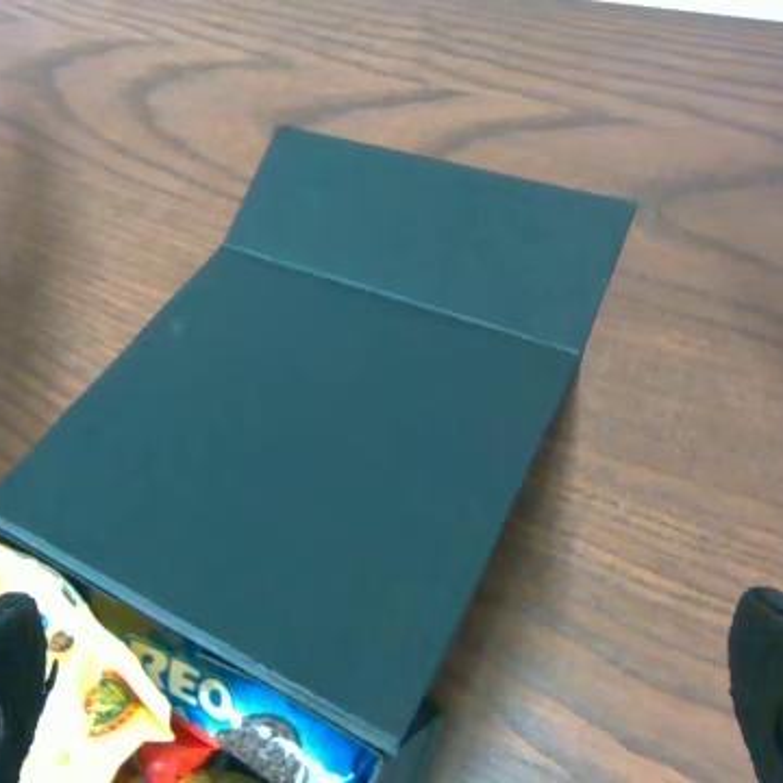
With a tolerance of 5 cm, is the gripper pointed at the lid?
No

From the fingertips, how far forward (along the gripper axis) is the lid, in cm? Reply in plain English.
The gripper's remaining advance to be level with the lid is 17.7 cm.

